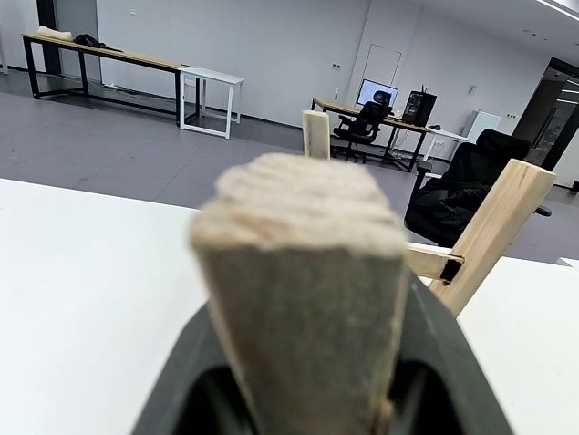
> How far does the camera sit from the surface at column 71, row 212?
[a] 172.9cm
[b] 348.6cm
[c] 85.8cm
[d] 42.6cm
[d] 42.6cm
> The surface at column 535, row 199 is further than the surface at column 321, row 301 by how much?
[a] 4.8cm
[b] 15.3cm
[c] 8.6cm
[b] 15.3cm
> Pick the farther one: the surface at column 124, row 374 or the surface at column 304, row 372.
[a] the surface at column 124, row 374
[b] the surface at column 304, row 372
[a] the surface at column 124, row 374
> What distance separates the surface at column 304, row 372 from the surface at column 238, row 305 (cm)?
2.0cm
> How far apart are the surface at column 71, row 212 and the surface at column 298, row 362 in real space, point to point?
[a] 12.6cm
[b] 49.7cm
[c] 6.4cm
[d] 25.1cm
[b] 49.7cm
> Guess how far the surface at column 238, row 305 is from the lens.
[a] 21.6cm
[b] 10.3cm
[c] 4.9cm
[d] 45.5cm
[c] 4.9cm
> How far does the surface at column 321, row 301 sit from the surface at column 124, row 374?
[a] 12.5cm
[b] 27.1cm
[b] 27.1cm
